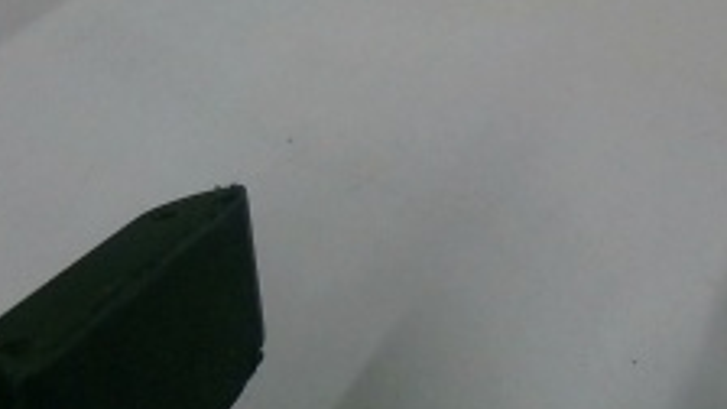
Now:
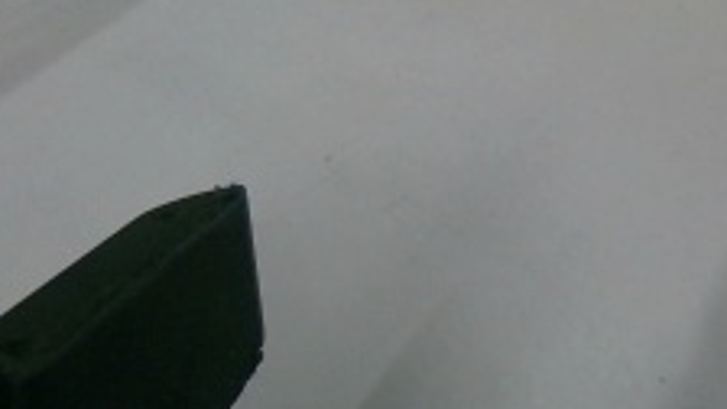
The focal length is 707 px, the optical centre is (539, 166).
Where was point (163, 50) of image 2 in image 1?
[120, 29]
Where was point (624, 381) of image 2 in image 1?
[598, 364]
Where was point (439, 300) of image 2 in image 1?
[407, 284]
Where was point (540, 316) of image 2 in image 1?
[511, 299]
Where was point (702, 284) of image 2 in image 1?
[679, 263]
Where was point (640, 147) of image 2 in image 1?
[616, 125]
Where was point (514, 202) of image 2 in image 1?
[485, 183]
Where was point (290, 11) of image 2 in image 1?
out of view
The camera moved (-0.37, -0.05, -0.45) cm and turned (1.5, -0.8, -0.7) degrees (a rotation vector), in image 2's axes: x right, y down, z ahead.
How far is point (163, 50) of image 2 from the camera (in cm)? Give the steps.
Same point in image 1: (120, 29)
Lens distortion: small
Without the rotation = (120, 29) rotated by (-1.5, 0.8, 0.7) degrees = (137, 44)
Shift in x = 137 − 163 = -26 px
Pixels from centre = 137 − 539 = -402 px
Depth = (focal length × move right − pixels from centre × move ahead) / shift = (707 × (-0.37) − (-402) × (-0.45)) / (-26) = (-261.59 − 180.9) / (-26) = -442.49 / (-26) = 17.0 cm
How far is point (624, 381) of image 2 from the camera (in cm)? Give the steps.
Same point in image 1: (598, 364)
Lens distortion: small
Without the rotation = (598, 364) rotated by (-1.5, 0.8, 0.7) degrees = (606, 385)
Shift in x = 606 − 624 = -18 px
Pixels from centre = 606 − 539 = 67 px
Depth = (focal length × move right − pixels from centre × move ahead) / shift = (707 × (-0.37) − 67 × (-0.45)) / (-18) = (-261.59 − (-30.15)) / (-18) = -231.44 / (-18) = 12.9 cm
